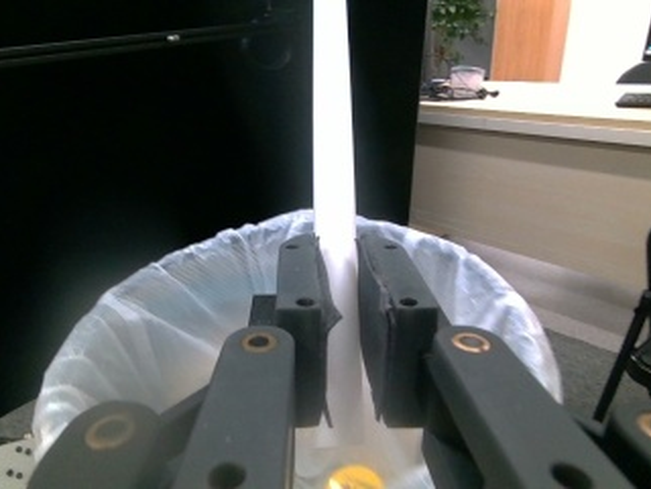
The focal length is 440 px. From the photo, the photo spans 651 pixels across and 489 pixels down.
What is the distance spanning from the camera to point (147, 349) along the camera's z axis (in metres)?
0.268

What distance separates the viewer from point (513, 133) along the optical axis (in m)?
1.502

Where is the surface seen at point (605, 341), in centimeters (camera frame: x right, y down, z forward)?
(97.3, 33.8, 159.8)

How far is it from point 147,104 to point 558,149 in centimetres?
121.6

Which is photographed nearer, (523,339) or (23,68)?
(523,339)

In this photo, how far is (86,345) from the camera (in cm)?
22.5

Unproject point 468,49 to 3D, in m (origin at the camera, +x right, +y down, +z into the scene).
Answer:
(0.856, -1.167, 2.698)

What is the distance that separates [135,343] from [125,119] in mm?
781

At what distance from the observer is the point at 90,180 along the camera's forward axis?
880 mm

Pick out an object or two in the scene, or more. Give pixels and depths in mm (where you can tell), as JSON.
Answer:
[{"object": "bag", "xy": [173, 327], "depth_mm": 290}, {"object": "tube", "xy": [334, 123]}]

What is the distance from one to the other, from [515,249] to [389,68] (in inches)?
32.61

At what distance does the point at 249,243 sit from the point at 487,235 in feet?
5.059

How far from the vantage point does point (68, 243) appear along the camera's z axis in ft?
2.873

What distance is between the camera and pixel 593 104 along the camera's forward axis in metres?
1.479

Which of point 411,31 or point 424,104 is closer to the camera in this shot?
point 411,31

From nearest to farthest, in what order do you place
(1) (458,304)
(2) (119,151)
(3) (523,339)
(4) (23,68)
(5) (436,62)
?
(3) (523,339) → (1) (458,304) → (4) (23,68) → (2) (119,151) → (5) (436,62)

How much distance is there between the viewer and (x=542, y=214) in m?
1.545

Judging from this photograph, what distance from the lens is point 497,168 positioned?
5.199 ft
